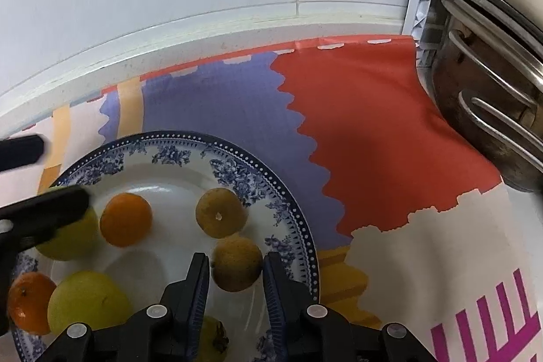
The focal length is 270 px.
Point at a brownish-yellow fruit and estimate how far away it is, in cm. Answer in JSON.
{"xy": [236, 262], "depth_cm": 11.6}
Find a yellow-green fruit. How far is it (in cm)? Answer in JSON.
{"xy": [87, 305], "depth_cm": 10.5}
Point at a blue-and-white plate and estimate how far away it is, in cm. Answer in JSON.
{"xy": [267, 189], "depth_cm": 16.3}
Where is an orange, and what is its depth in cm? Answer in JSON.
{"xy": [125, 219], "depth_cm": 14.3}
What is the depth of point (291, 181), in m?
0.180
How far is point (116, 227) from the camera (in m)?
0.142
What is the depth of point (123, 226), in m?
0.142
